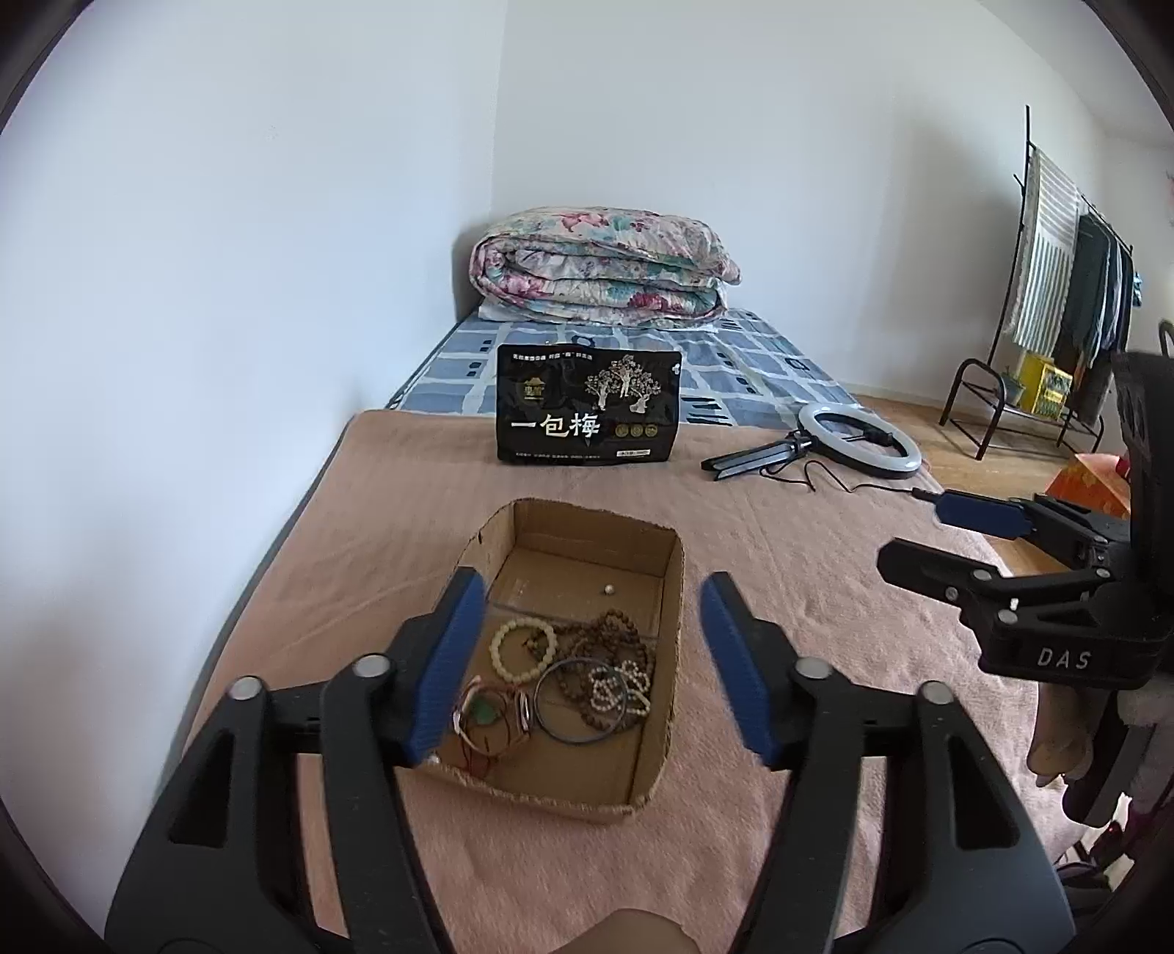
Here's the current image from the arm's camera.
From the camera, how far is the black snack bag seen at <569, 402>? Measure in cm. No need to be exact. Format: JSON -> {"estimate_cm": 55}
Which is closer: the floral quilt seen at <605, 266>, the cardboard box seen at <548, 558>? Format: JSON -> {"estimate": "cardboard box"}
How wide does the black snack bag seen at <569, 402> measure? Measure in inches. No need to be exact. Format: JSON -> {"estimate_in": 6}
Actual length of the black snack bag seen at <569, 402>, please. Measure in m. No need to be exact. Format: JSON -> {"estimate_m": 0.23}
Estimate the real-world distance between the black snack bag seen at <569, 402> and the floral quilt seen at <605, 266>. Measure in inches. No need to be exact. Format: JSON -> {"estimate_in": 29}
